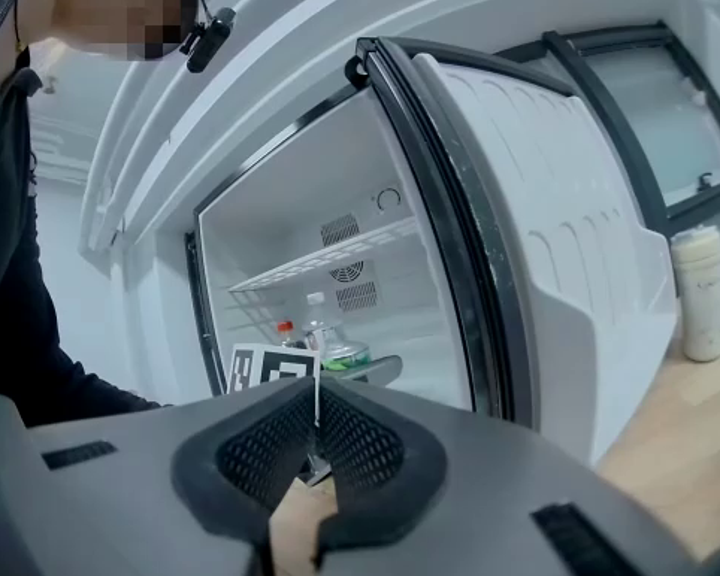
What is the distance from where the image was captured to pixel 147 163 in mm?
809

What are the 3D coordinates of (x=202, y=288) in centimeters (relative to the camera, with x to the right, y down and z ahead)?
(-28.8, 0.5, 35.3)

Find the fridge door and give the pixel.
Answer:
(559,251)

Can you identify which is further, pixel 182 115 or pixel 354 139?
pixel 182 115

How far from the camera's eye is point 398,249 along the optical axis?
416 mm

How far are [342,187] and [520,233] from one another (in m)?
0.32

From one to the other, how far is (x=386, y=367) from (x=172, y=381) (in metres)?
1.70

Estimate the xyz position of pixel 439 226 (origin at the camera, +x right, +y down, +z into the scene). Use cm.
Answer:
(6.2, -4.7, 16.8)

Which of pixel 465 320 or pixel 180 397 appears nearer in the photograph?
pixel 465 320

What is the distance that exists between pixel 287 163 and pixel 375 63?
18.7cm

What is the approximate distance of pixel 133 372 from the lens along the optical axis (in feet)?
4.24

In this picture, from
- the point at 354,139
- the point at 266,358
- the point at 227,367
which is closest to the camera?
the point at 266,358

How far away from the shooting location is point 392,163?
0.35m

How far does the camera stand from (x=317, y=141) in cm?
26.4

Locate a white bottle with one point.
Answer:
[699,288]

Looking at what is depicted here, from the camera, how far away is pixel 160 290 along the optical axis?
1.22 meters

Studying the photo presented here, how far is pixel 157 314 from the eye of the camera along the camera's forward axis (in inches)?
48.63

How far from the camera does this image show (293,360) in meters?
0.20

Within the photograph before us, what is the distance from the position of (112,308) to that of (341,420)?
2.60 m
